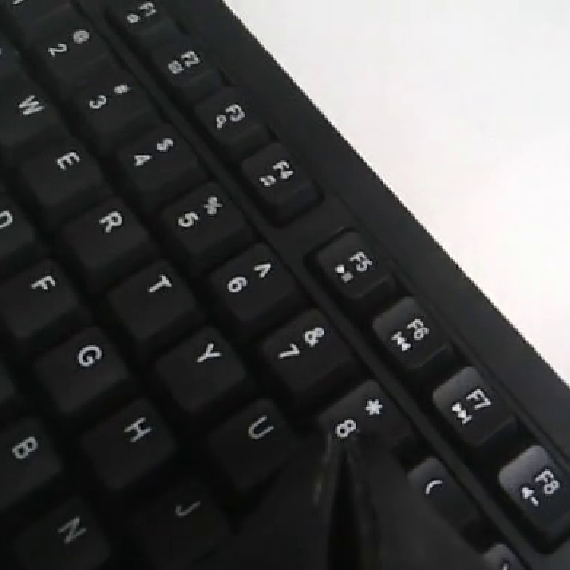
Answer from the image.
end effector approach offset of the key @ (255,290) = 0.04 metres
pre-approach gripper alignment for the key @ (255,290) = Left: 0.02 metres, up: 0.03 metres
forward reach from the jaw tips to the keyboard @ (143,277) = 0.04 metres
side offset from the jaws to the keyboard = Left: 0.04 metres
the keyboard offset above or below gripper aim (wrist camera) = Up: 0.03 metres
